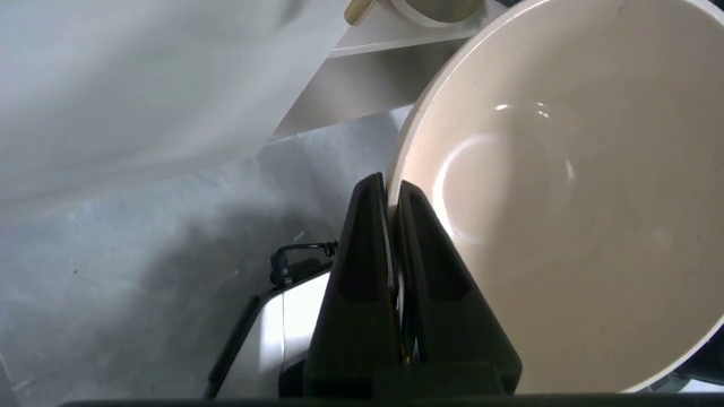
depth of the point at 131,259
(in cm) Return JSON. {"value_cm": 61.6}
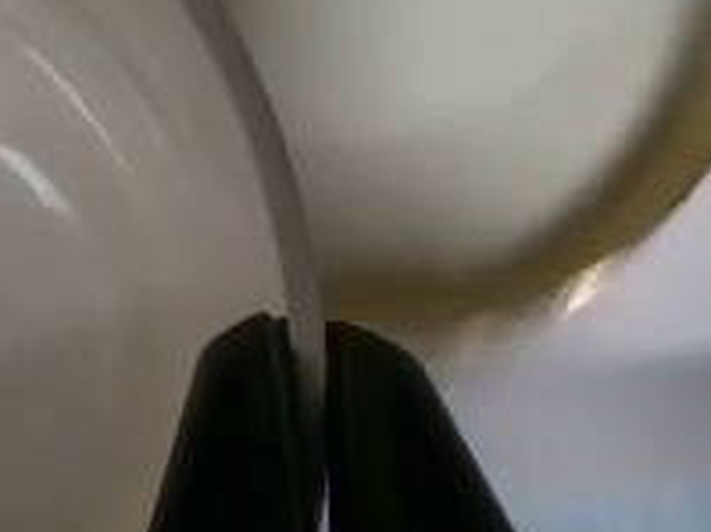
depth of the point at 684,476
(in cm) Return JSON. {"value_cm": 50.2}
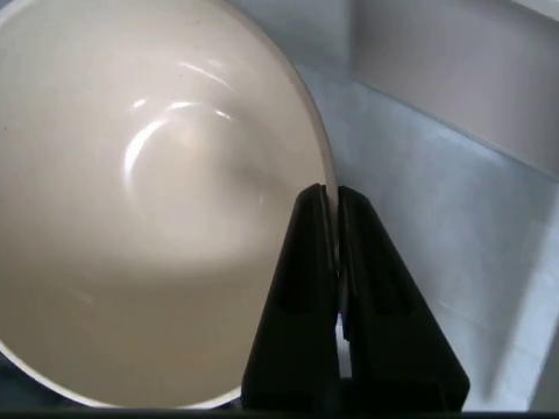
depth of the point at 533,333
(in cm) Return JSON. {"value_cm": 60.2}
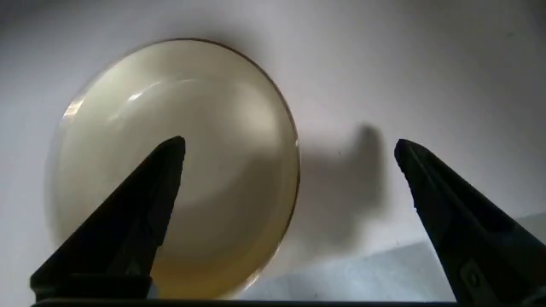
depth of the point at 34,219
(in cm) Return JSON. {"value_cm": 23.4}
